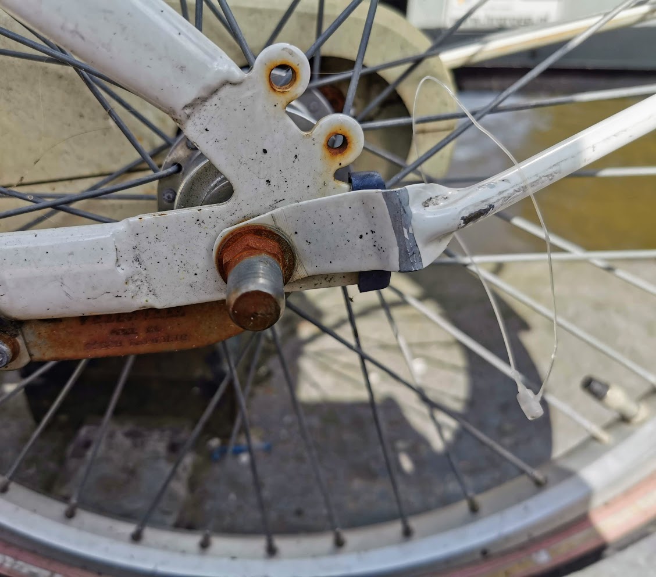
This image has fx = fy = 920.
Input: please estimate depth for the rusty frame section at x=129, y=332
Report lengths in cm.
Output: 29.6 centimetres
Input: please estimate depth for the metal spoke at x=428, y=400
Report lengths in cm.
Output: 37.6 centimetres
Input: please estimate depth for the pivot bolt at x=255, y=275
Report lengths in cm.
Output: 25.1 centimetres
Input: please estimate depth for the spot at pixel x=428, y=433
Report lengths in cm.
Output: 46.1 centimetres
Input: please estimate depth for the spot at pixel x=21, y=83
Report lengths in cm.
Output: 34.2 centimetres
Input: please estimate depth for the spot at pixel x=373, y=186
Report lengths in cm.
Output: 27.2 centimetres
